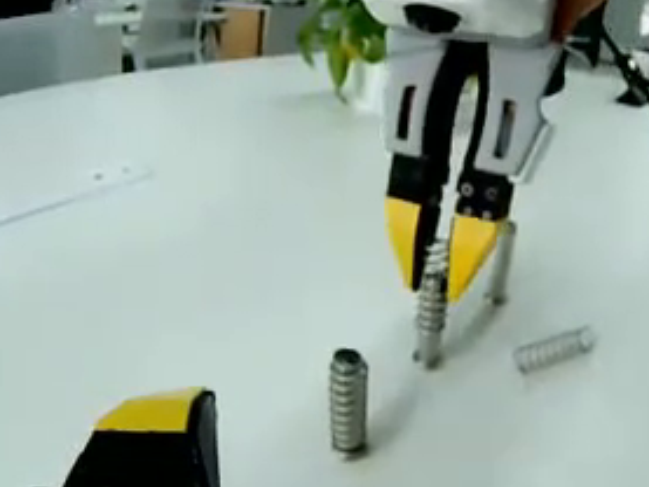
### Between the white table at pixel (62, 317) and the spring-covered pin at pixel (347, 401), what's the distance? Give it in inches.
8.2 inches

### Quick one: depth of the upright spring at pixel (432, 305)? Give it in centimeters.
24.7 centimeters

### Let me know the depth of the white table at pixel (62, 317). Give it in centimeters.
29.3 centimeters

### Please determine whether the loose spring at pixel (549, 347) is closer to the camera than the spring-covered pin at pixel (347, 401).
no

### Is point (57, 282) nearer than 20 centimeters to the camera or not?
no

